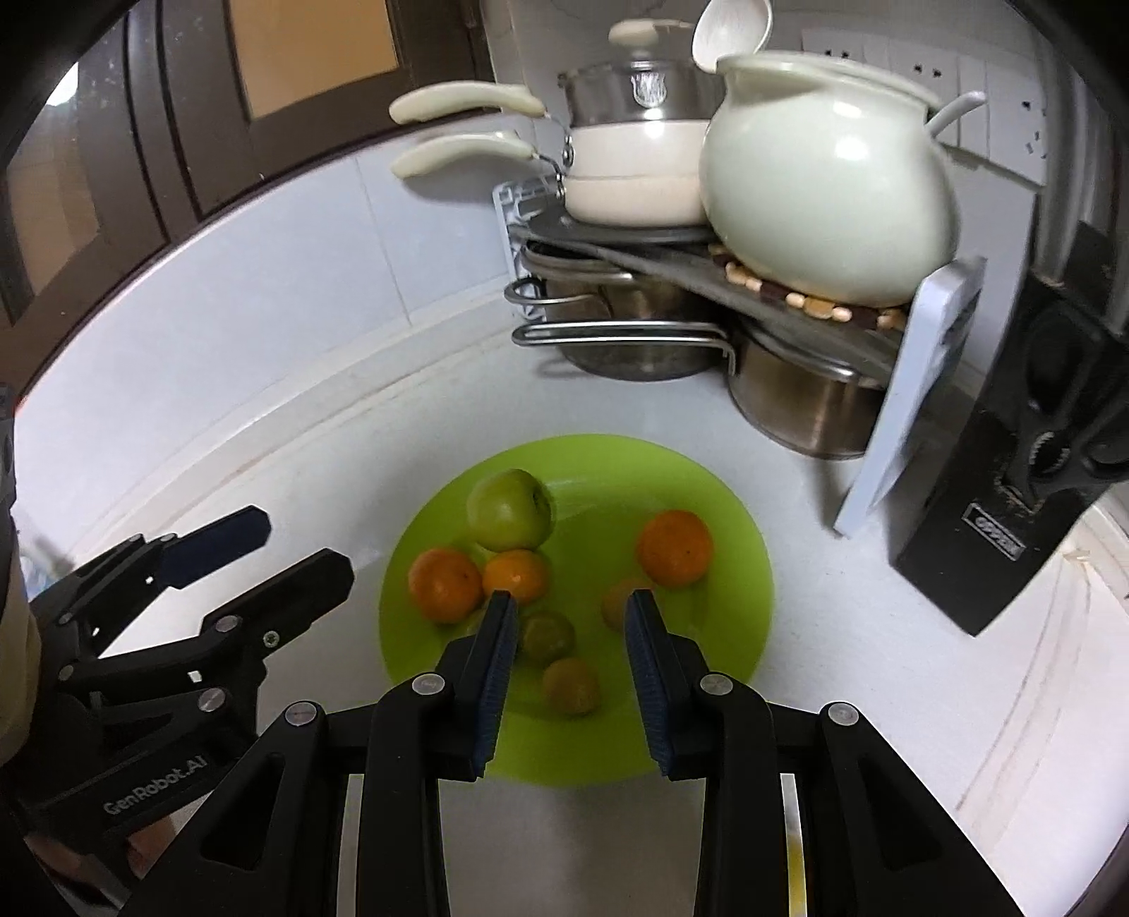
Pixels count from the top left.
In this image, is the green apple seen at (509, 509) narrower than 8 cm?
Yes
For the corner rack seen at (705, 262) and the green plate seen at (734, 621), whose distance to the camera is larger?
corner rack
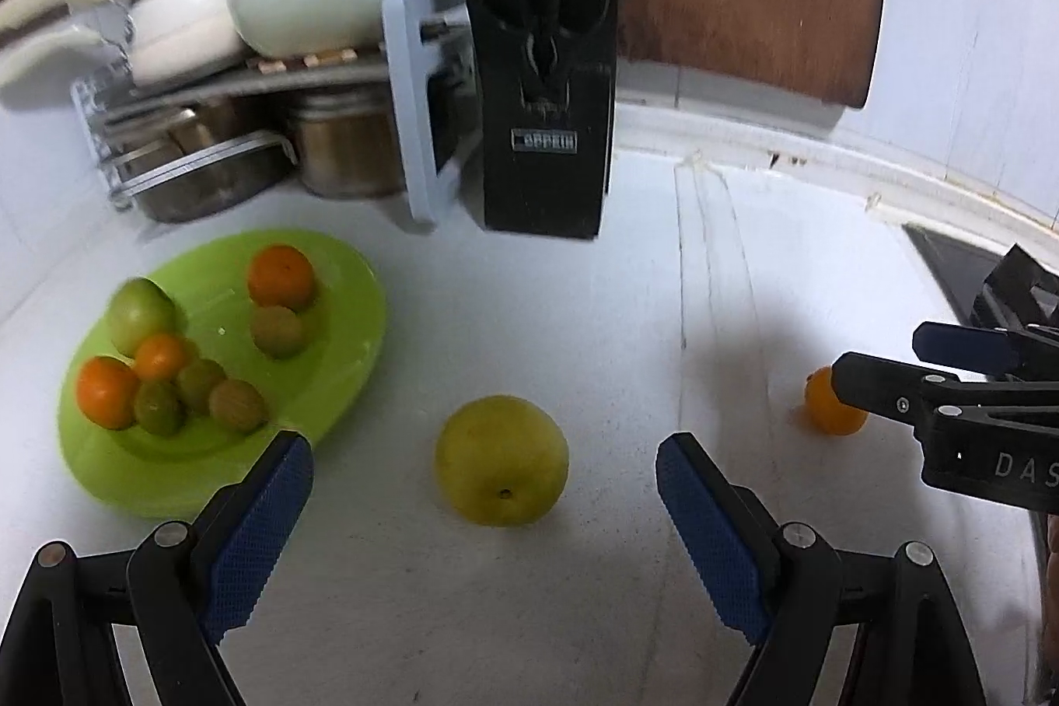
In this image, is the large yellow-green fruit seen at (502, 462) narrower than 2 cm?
No
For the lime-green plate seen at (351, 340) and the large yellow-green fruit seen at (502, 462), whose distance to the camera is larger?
lime-green plate
